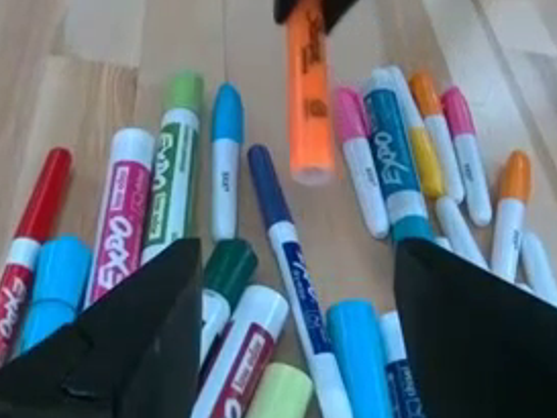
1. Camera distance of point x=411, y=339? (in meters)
The depth is 0.102 m.
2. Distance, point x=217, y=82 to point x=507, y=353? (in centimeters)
Just about 27.4 cm.
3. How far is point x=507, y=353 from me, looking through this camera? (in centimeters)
About 7.5 cm.
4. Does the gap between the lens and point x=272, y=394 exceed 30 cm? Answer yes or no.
No
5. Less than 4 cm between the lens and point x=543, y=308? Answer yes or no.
No
